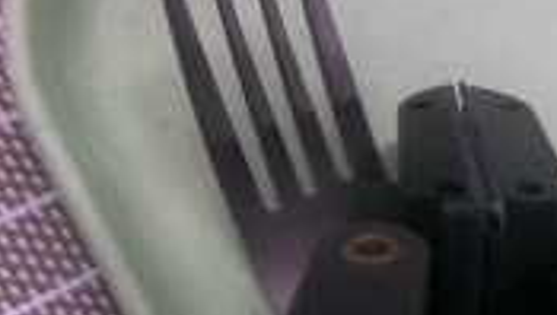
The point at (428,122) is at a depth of 4 inches.
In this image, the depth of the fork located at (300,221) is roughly 4 inches.
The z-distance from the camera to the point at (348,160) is 4 inches.
